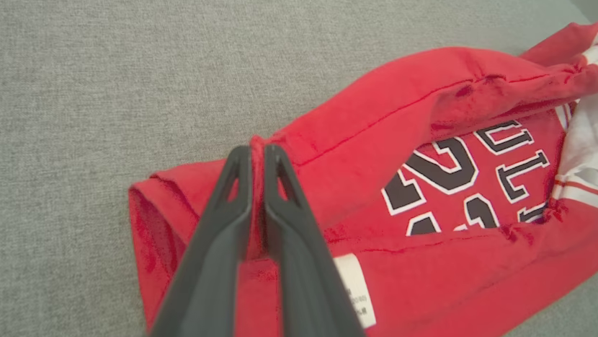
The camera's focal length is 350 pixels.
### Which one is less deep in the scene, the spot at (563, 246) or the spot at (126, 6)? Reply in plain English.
Looks like the spot at (126, 6).

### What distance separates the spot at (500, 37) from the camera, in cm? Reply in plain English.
The camera is 36.2 centimeters from the spot at (500, 37).

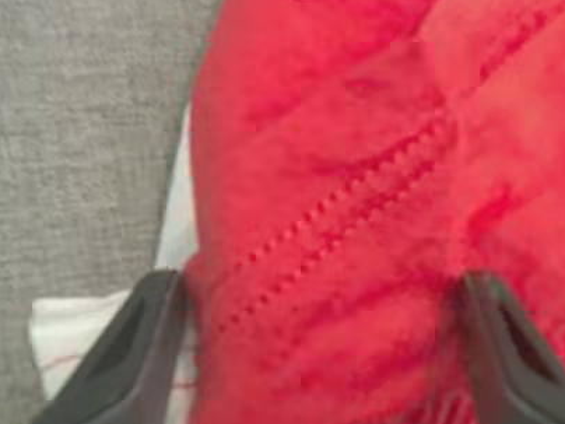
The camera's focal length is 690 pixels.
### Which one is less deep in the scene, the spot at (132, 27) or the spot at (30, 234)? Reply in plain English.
Looks like the spot at (30, 234).

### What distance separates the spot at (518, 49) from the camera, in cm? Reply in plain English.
The camera is 12.2 centimeters from the spot at (518, 49).

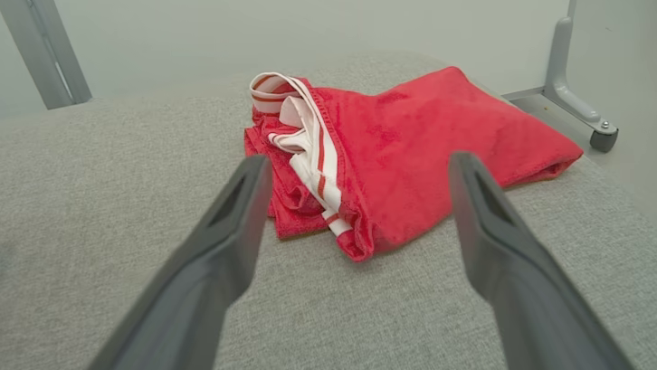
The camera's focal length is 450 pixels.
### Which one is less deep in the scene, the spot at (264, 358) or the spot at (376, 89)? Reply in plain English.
Looks like the spot at (264, 358).

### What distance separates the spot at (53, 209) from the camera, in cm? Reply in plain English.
The camera is 30.8 centimeters from the spot at (53, 209).

